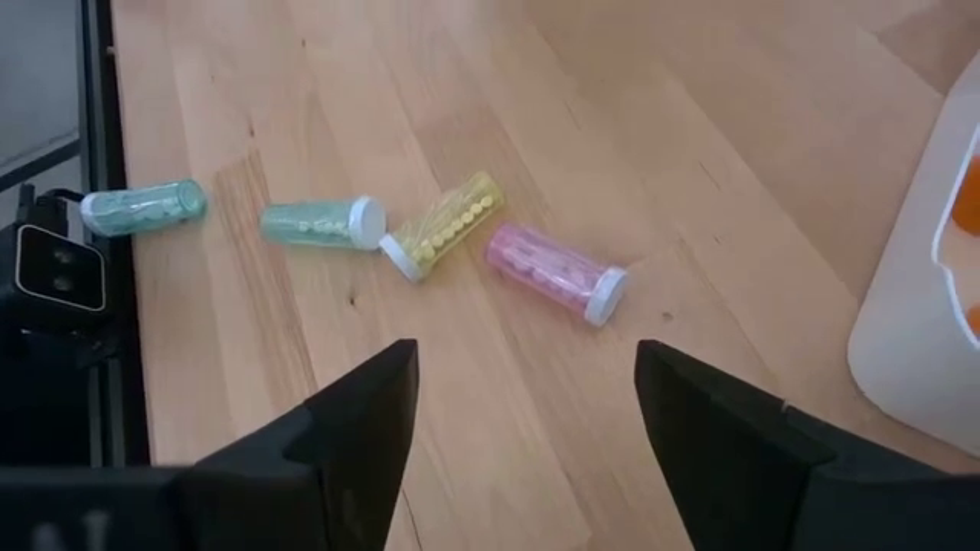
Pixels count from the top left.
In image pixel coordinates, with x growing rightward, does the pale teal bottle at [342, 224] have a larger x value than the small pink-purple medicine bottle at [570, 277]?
no
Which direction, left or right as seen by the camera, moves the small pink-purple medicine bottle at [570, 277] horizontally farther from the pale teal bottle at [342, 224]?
right
